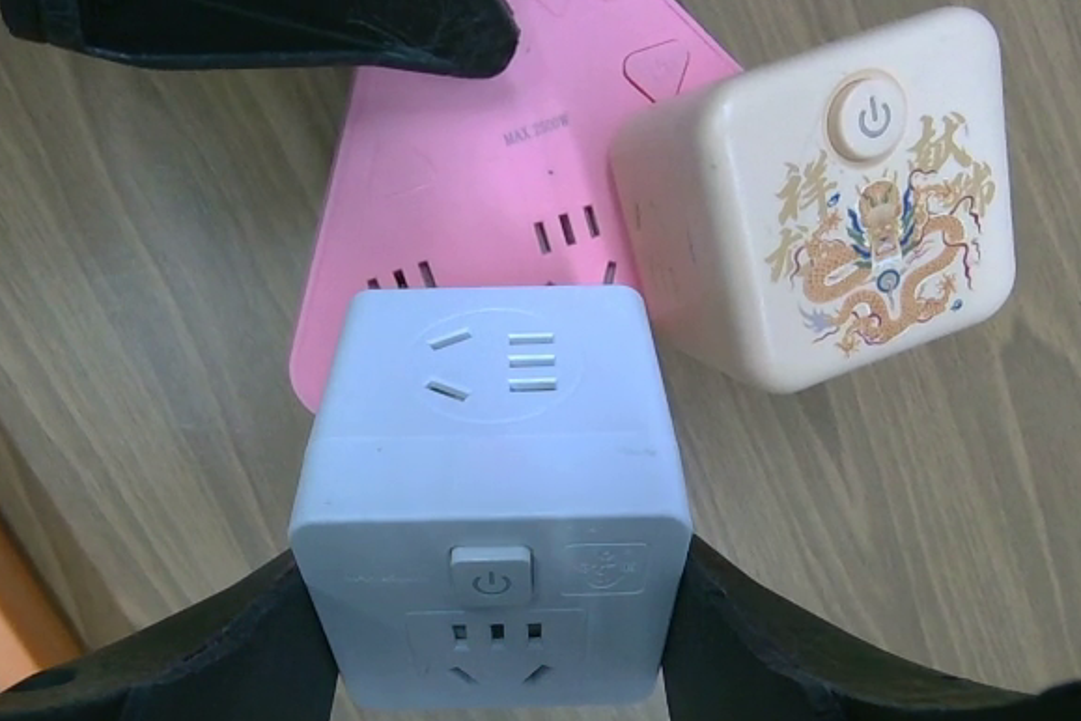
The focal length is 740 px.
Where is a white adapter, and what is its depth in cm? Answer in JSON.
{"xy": [493, 512], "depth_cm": 10.4}
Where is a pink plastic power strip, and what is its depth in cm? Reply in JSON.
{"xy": [469, 182], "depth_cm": 17.0}
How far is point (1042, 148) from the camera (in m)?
0.223
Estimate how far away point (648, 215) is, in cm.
15.3
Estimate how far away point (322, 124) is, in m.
0.200
